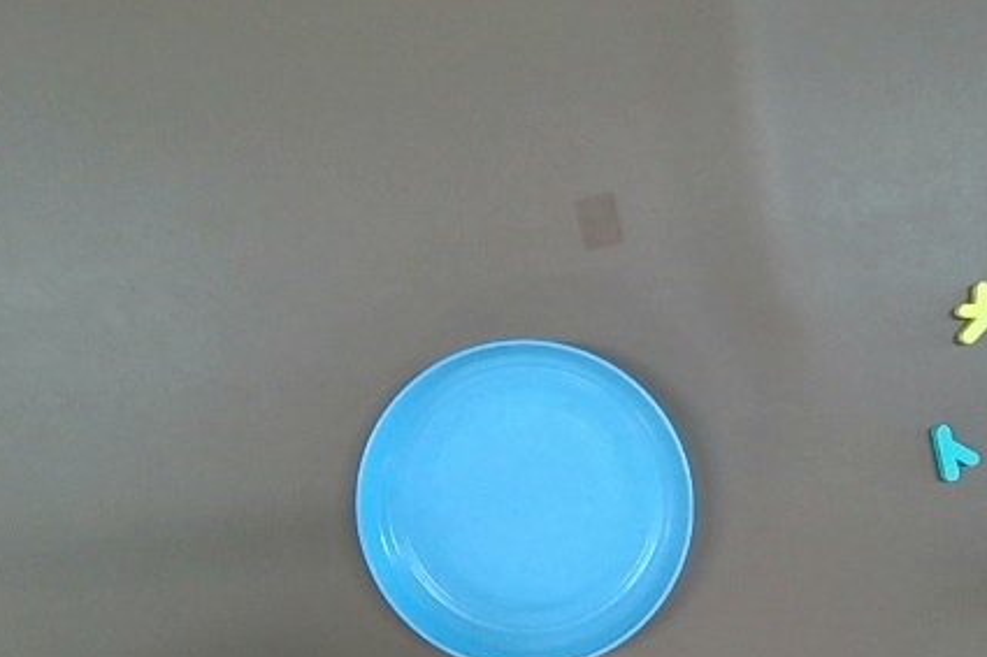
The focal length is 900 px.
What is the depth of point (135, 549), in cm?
55.6
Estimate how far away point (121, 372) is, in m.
0.543
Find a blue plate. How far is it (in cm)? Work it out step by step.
Pixel: (528, 504)
Endpoints: (450, 356), (600, 655)
Span in pixels = √((600 - 450)² + (655 - 356)²) = 335 px
True span ≈ 20.0 cm
Distance = focal length · true span / span in pixels = 900 · 20.0 / 335 = 53.7 cm
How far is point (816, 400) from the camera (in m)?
0.546
